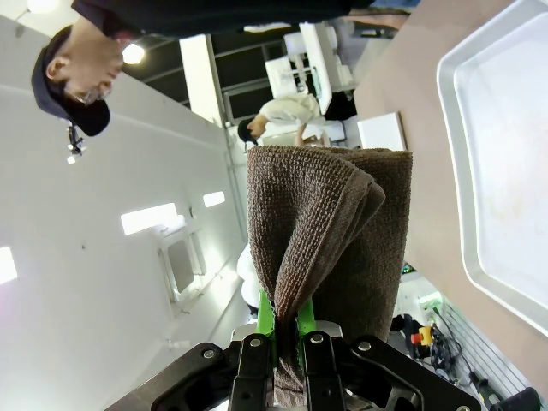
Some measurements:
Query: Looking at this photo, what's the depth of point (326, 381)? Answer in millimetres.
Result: 81
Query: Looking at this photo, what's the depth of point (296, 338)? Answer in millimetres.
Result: 114
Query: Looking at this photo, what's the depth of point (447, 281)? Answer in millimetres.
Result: 608
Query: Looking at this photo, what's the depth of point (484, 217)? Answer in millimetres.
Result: 406
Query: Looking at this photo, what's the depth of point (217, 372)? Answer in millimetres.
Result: 93
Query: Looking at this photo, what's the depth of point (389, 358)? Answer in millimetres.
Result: 87
